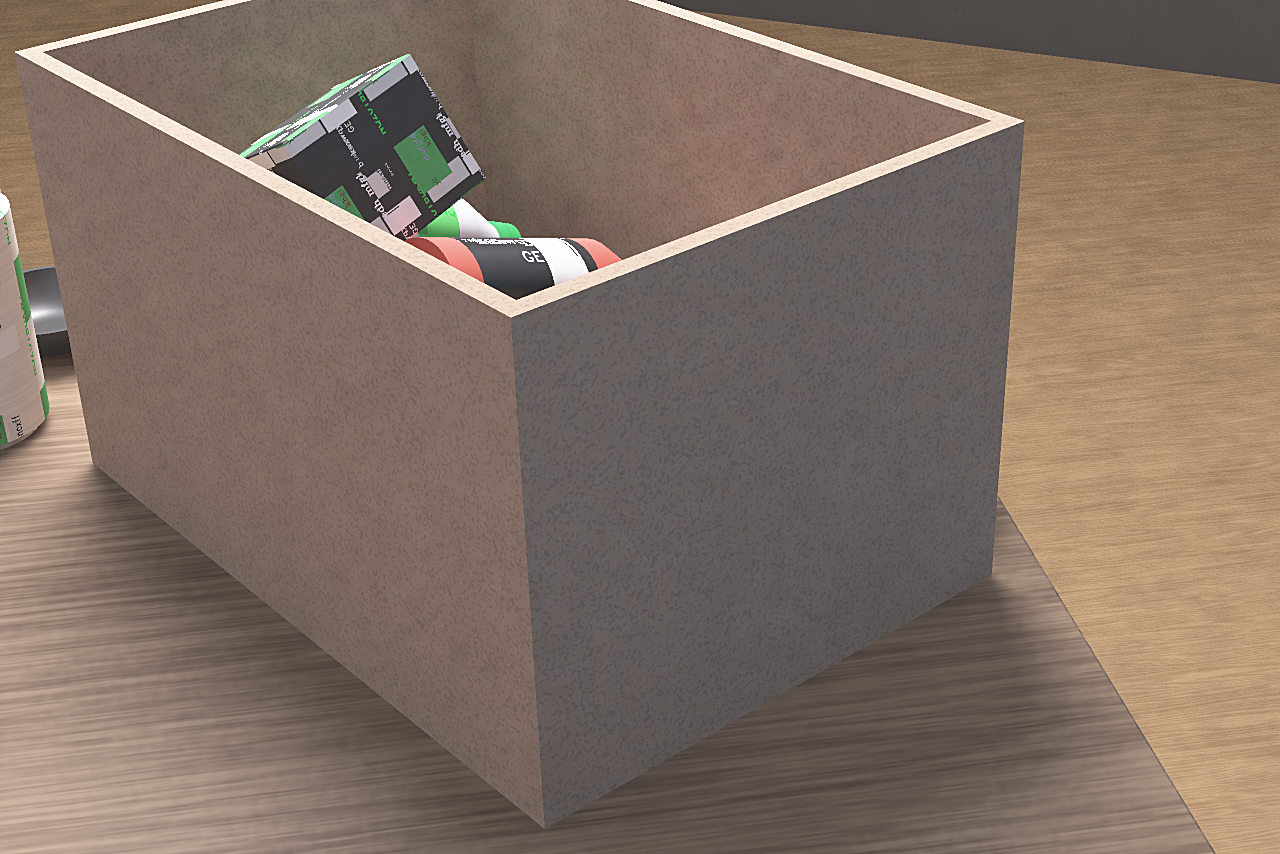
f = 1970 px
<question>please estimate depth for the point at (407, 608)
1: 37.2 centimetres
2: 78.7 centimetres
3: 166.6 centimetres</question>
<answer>2</answer>
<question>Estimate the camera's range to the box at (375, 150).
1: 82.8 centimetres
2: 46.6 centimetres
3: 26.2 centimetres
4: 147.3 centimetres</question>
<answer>1</answer>
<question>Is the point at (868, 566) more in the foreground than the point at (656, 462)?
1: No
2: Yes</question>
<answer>1</answer>
